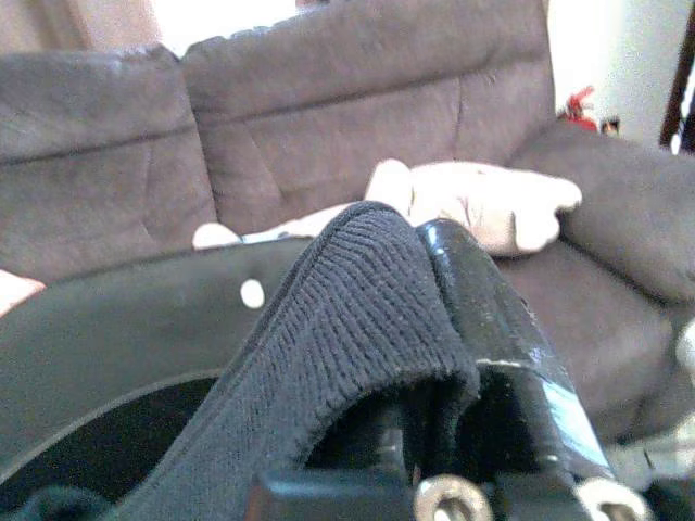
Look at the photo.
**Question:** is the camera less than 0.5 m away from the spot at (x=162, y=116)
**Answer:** no

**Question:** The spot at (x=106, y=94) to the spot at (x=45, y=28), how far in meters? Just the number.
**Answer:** 0.357

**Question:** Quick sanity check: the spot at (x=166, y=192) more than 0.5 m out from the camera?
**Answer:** yes

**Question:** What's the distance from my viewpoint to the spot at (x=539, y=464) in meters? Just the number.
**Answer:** 0.066

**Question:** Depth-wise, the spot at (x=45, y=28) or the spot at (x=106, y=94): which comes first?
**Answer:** spot at (x=106, y=94)

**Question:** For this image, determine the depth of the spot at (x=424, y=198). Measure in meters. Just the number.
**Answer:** 0.830

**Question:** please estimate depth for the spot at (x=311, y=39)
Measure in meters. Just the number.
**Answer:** 0.956

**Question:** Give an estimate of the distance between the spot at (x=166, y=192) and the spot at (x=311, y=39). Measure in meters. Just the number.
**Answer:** 0.463

